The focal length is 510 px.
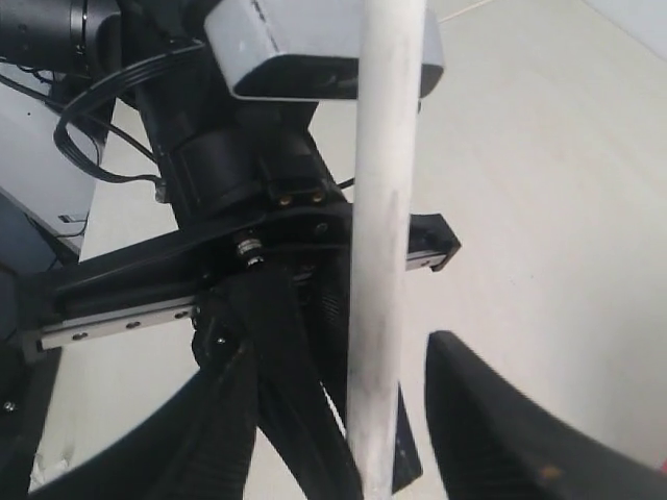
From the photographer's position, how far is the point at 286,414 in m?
0.131

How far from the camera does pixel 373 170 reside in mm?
109

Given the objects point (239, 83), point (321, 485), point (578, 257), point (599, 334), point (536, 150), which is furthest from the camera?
point (536, 150)

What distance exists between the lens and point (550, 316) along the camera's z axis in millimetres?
405

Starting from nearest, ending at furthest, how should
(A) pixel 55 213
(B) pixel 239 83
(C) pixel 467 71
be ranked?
(B) pixel 239 83, (C) pixel 467 71, (A) pixel 55 213

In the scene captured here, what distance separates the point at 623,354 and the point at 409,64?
1.155 ft

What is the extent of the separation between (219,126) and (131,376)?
0.395 meters

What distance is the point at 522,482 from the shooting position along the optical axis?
6.6cm

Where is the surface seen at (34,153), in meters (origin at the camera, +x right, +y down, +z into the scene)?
(-0.651, -0.168, 1.139)

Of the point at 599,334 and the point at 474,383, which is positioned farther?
the point at 599,334

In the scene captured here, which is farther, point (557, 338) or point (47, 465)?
point (47, 465)

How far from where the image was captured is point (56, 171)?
1.171m

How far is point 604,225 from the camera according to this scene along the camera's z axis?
0.442 m

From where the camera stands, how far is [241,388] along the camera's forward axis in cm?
9.1

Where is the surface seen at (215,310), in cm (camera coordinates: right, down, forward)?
(-3.4, 2.4, 15.3)

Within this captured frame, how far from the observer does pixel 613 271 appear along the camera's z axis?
0.414 metres

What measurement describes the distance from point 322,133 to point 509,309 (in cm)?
33.7

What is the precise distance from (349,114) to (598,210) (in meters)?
0.324

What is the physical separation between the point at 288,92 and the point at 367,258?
0.220 ft

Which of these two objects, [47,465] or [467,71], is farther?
[467,71]

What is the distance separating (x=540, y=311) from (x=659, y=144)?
211mm

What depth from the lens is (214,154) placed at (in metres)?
0.179

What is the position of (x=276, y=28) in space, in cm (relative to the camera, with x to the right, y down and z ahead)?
(-1.5, -5.5, 14.2)
